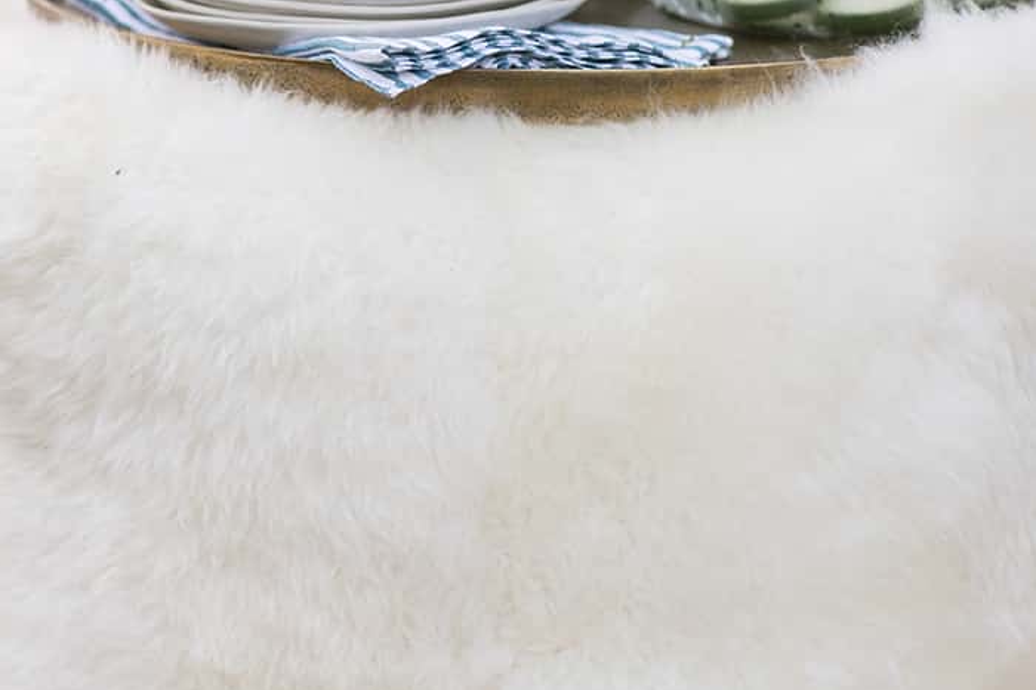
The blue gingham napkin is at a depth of 1.34 meters.
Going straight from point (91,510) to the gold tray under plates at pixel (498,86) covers 0.23 meters.
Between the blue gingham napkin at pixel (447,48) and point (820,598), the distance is 0.26 meters.
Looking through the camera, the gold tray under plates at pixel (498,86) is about 1.34 meters away.
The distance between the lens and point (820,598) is 1.32 meters.
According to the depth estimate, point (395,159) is 1.33 meters from the camera.
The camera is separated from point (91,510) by 1.37 meters.
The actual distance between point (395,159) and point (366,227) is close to 0.03 meters.
